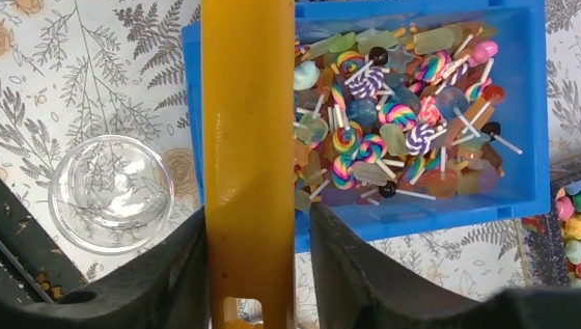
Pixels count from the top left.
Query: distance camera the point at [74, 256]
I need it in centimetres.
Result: 35.4
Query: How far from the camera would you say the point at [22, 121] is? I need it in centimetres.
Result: 33.5
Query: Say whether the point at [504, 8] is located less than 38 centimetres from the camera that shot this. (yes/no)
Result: yes
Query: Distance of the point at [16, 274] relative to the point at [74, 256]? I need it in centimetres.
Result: 4.8
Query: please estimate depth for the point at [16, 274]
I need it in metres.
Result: 0.349
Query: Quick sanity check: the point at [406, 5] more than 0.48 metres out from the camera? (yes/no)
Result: no
